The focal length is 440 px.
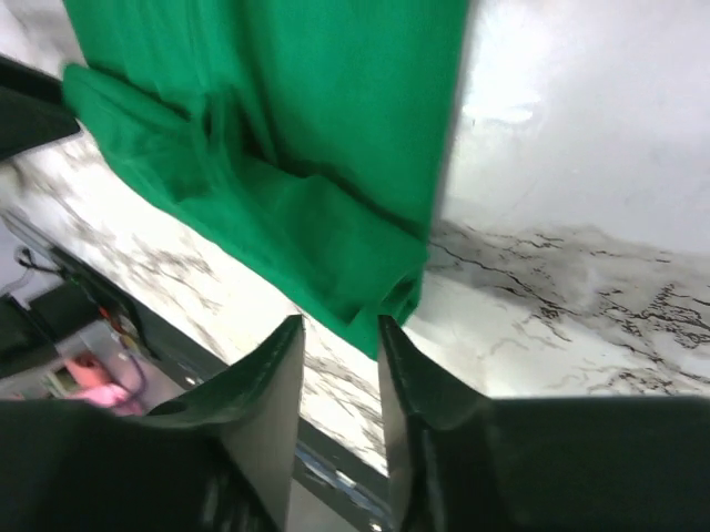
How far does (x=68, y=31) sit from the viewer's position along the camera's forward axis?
24.1 cm

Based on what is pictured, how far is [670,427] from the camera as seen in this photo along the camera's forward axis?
32mm

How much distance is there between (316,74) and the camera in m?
0.143

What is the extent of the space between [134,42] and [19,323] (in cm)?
40.2

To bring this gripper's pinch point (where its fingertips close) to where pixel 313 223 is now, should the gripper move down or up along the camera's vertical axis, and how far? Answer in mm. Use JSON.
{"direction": "up", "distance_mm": 36}

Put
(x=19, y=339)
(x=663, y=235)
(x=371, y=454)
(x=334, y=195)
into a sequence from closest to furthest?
(x=663, y=235), (x=334, y=195), (x=371, y=454), (x=19, y=339)

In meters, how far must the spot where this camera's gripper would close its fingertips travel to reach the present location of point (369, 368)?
0.088

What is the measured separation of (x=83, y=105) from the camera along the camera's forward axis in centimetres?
21.7

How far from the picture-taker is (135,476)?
42mm

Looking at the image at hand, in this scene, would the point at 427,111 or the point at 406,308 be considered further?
the point at 406,308

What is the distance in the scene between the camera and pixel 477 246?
5.75 inches

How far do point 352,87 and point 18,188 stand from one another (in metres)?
0.559

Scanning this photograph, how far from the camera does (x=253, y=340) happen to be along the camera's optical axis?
1.011 feet

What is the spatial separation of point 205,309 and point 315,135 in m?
0.220

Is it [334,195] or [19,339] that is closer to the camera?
[334,195]

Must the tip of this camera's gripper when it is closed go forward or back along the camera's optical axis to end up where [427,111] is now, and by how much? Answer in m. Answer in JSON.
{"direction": "back", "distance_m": 0.023}

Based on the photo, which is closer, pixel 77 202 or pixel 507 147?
pixel 507 147

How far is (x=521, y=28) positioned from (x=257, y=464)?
0.112 m

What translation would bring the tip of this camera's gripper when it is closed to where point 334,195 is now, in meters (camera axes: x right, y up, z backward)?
(-0.003, 0.046, -0.012)

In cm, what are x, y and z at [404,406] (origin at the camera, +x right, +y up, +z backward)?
(0.8, -2.4, -7.5)

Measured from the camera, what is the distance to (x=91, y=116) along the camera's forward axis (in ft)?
0.710

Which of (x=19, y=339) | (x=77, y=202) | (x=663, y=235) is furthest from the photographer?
(x=19, y=339)

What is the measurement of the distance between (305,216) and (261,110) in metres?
0.045

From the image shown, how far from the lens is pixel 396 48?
0.121 meters

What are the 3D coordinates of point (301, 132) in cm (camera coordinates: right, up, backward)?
(-2.1, 5.1, -16.2)

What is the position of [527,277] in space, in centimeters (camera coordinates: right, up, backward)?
(5.5, -0.3, -14.0)

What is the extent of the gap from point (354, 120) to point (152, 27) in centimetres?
10.4
